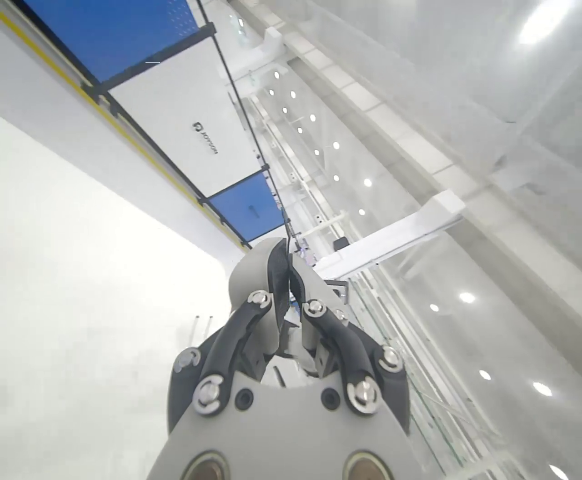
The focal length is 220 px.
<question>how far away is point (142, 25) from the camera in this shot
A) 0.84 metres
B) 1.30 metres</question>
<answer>B</answer>
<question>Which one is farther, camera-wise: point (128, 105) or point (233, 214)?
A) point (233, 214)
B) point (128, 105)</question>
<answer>A</answer>
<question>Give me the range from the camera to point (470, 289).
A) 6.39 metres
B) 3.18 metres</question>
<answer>B</answer>
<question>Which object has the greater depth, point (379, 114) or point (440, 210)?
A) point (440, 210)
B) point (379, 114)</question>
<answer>B</answer>
